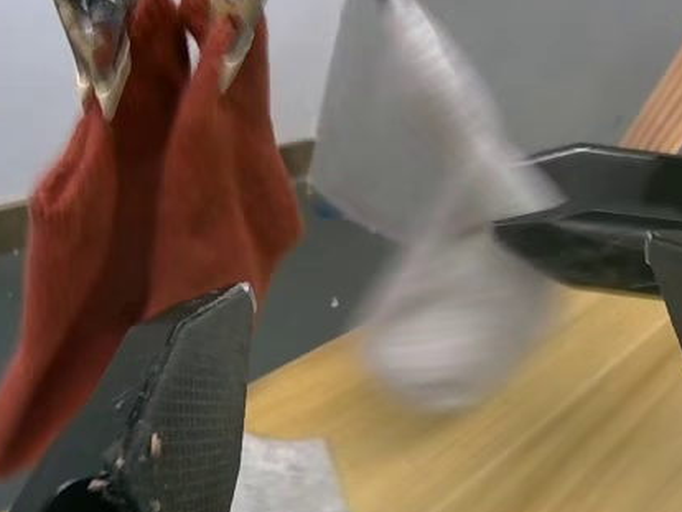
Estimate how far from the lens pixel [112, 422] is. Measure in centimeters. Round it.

7 cm

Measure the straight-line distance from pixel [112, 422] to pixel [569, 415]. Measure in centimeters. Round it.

30 cm

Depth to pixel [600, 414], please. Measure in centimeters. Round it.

33 cm

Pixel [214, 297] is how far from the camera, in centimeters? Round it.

10 cm

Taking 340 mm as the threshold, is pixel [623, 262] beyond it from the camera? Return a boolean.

False

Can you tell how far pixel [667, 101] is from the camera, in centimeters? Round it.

52 cm

